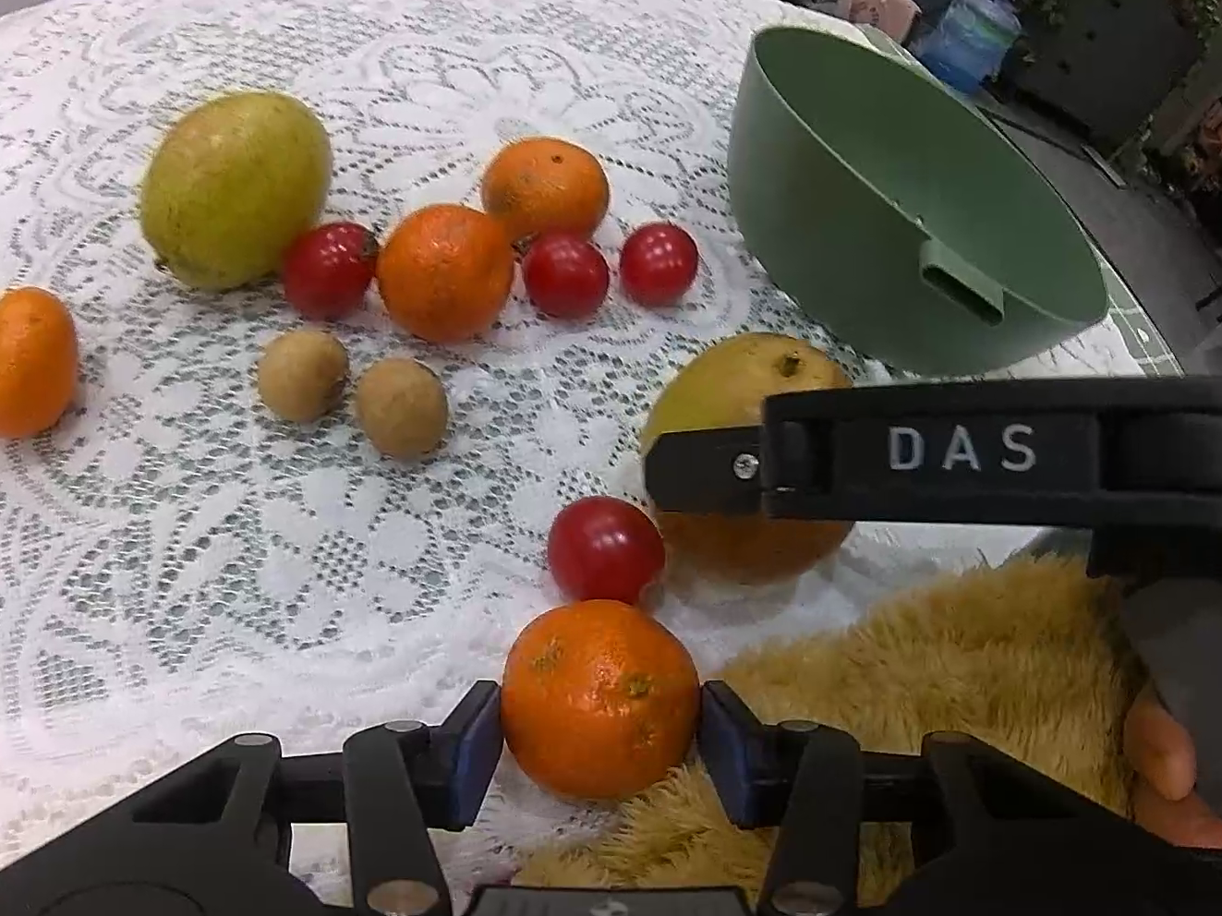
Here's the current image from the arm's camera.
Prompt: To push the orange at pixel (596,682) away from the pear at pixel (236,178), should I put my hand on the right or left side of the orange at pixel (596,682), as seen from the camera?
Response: Left.

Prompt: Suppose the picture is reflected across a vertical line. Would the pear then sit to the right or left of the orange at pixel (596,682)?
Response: Right.

